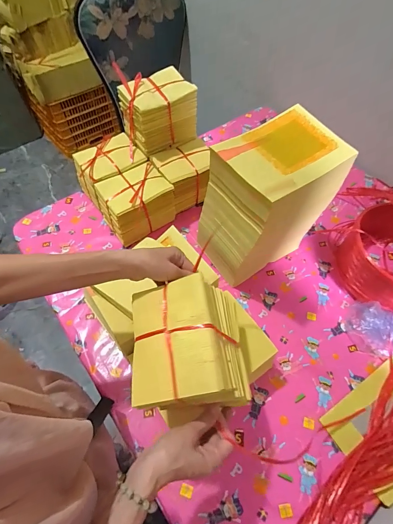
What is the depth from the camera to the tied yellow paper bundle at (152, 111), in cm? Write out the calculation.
Edges: (158, 71), (158, 152)
Physical size across the line of sight ≈ 21.5 cm
Size in pixels = 152 - 71 = 81 px
Focal length ≈ 290 px
Depth = focal length * physical size / size in pixels = 290 * 21.5 / 81 = 77.0 cm
